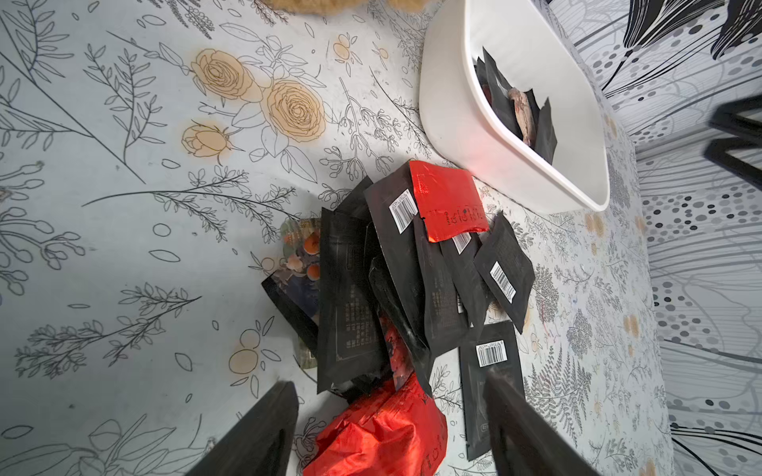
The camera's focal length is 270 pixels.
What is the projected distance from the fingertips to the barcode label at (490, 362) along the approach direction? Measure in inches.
4 inches
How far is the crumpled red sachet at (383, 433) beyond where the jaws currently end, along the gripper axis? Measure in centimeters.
2 centimeters
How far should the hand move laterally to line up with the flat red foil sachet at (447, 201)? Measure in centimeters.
Right by 4 centimeters
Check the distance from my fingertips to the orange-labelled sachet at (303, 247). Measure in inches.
3 inches
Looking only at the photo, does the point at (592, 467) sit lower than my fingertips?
Yes
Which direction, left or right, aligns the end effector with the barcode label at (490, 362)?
Right
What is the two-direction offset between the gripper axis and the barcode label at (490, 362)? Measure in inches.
Right by 4 inches, down by 4 inches
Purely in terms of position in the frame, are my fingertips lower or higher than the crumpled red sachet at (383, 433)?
Higher
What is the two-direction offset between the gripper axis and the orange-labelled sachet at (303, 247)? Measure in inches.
Left by 2 inches, up by 1 inch
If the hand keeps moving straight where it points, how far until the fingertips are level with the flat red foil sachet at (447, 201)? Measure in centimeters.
12 centimeters
